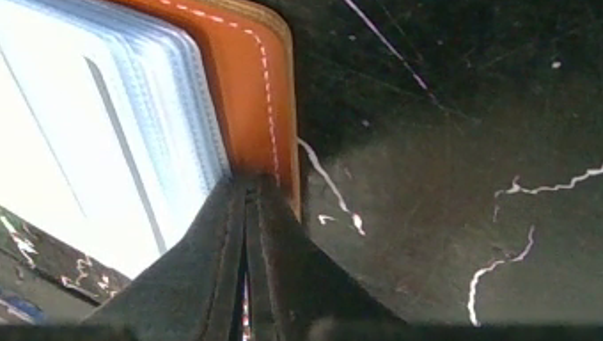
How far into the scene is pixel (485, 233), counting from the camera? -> 13.2 cm
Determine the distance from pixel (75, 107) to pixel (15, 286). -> 27.6 cm
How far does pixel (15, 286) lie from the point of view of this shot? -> 37.9 cm
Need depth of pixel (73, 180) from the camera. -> 15.5 cm
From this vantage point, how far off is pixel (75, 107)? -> 13.2 cm
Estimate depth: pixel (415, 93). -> 11.0 cm
